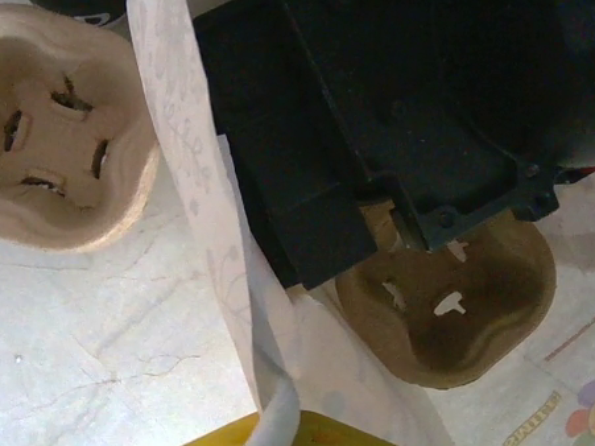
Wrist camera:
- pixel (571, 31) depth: 0.078 m
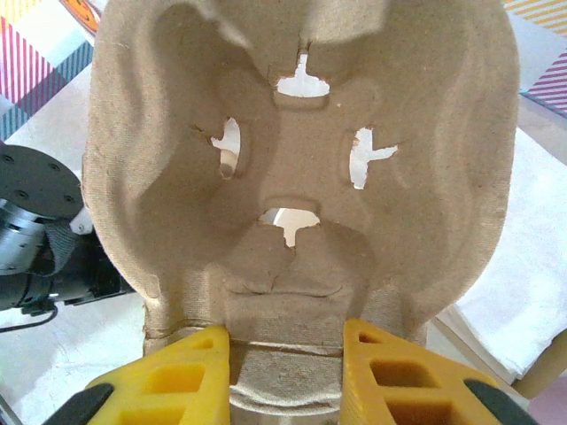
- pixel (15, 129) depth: 0.586 m
